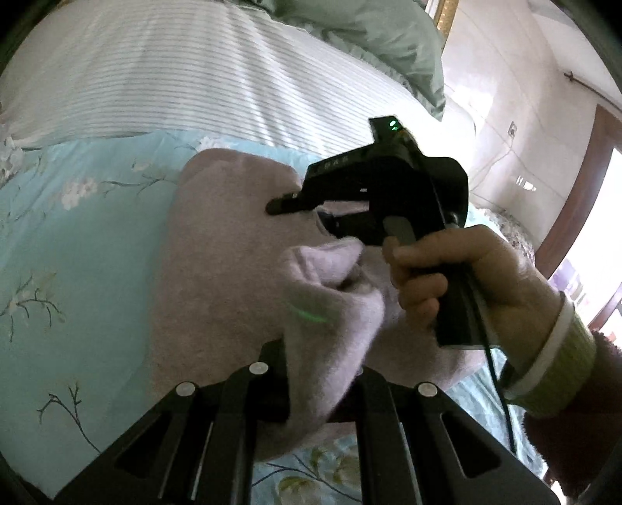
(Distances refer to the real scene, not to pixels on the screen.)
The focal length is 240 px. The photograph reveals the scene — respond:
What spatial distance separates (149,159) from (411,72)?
610 mm

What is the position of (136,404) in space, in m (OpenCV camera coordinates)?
(-0.102, 0.086, 0.097)

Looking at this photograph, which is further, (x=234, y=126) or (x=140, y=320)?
(x=234, y=126)

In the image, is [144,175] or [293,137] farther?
[293,137]

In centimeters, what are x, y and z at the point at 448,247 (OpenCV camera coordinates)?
(7.7, -0.7, 11.4)

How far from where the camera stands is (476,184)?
1.169 meters

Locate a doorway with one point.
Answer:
(591, 194)

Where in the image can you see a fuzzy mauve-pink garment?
(218, 249)

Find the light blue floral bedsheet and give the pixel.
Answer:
[78,249]

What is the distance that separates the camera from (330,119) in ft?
1.432

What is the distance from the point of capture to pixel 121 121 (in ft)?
0.912

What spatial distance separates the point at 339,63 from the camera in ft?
1.214

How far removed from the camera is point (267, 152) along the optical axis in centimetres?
40.6

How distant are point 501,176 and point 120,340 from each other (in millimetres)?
1948

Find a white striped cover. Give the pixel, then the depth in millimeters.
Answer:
[175,78], 279 millimeters

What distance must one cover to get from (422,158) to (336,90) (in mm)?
405

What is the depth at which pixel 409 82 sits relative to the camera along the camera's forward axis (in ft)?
1.516

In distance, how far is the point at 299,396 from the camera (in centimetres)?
6.9

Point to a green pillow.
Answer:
(381,47)

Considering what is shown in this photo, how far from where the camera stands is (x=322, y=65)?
35.7 centimetres

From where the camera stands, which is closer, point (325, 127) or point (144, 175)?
point (144, 175)

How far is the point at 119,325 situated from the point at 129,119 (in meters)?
0.386

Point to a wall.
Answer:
[525, 97]
